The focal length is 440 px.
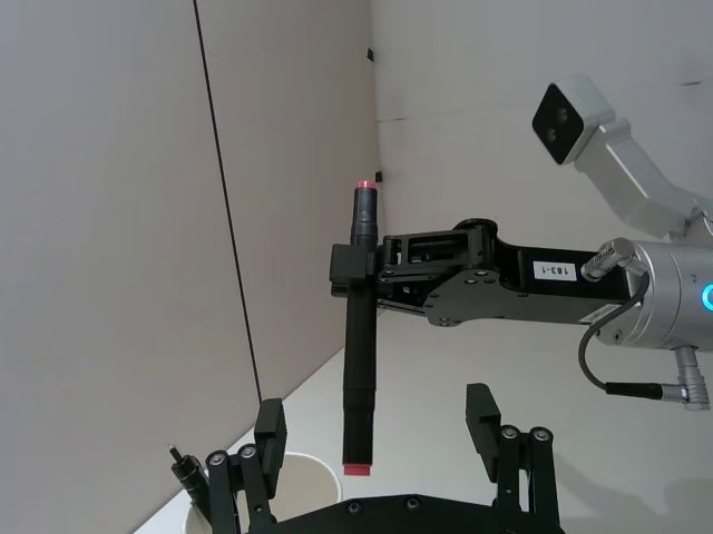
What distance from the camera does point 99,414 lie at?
0.34 metres

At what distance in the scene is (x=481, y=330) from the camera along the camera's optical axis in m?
0.74

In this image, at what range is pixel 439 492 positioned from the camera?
39.8cm

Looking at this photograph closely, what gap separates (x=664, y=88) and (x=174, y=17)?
0.60 metres

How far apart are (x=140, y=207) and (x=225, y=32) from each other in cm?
20.8

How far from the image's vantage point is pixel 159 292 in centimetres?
38.7

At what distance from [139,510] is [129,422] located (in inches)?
3.17

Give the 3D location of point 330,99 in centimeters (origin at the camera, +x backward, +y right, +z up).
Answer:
(-63.2, -4.1, 23.2)

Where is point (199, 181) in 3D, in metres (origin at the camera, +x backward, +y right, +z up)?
(-0.423, -0.153, 0.076)

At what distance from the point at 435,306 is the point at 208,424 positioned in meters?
0.32

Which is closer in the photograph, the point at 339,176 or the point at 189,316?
the point at 189,316

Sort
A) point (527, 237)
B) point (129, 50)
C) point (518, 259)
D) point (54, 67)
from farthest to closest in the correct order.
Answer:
point (527, 237), point (129, 50), point (54, 67), point (518, 259)

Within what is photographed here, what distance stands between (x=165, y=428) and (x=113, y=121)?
0.27 metres

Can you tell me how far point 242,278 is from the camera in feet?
1.59

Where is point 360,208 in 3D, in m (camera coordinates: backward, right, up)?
(-0.238, 0.001, 0.028)

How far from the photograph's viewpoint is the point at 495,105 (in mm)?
679

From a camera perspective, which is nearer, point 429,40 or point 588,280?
point 588,280

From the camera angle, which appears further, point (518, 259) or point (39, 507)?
point (39, 507)

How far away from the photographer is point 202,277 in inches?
16.96

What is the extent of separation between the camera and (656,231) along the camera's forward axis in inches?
10.29

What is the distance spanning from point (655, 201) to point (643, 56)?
46.1 cm

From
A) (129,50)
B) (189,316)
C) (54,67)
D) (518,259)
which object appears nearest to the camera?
(518,259)

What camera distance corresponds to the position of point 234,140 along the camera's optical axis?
463mm
